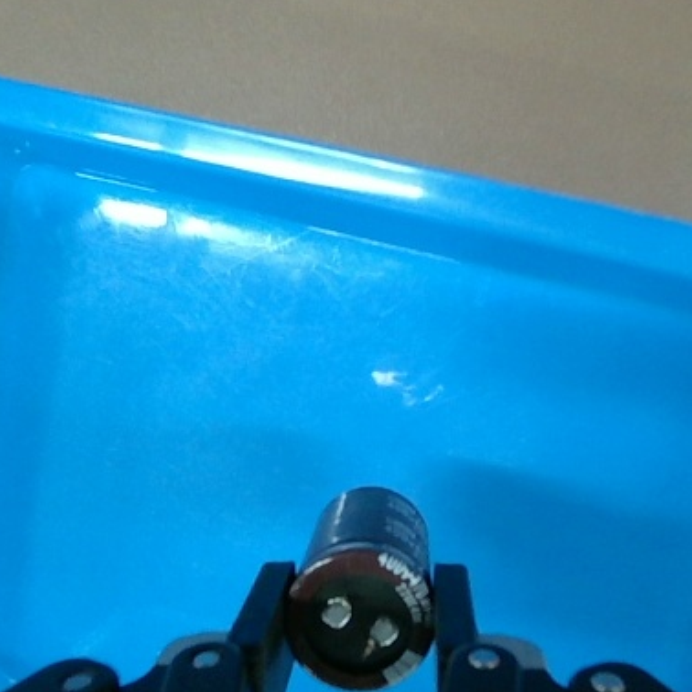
true width of the capacitor:
3 cm
distance from the capacitor at (357,597) to the blue tray at (158,332):
15 cm
the capacitor or the blue tray farther away:
the blue tray
